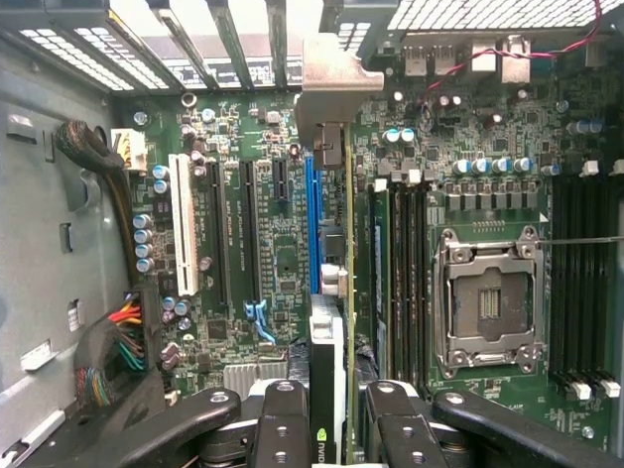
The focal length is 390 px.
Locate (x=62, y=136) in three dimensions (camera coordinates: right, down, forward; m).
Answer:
(-0.115, -0.045, 0.178)

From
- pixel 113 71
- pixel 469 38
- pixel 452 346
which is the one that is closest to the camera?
pixel 113 71

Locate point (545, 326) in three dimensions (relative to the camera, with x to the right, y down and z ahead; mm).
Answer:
(160, 64, 265)

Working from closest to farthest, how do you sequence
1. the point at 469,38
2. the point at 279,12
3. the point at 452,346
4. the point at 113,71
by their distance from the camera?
1. the point at 279,12
2. the point at 113,71
3. the point at 469,38
4. the point at 452,346

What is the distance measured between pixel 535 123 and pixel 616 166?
55mm

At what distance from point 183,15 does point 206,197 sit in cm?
11.9

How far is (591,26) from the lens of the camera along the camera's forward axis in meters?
0.21

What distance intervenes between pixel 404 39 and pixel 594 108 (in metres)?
0.14

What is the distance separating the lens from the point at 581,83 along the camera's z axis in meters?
0.25

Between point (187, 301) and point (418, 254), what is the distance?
0.495 feet

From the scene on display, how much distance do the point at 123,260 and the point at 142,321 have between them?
0.141ft

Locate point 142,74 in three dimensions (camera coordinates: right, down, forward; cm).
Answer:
(-8.9, -8.3, 20.3)

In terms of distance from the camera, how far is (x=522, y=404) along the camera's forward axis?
271mm

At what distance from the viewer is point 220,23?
0.15 m

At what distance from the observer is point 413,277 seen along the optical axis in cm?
25.5

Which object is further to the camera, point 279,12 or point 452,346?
point 452,346

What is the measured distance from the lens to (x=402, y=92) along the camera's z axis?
9.65 inches

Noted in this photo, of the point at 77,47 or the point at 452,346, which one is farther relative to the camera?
the point at 452,346

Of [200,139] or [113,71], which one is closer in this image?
[113,71]

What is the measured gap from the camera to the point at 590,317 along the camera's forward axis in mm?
265

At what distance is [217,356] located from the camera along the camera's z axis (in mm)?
255

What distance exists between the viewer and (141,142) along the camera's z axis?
0.23m

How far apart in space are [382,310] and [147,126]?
7.20 inches
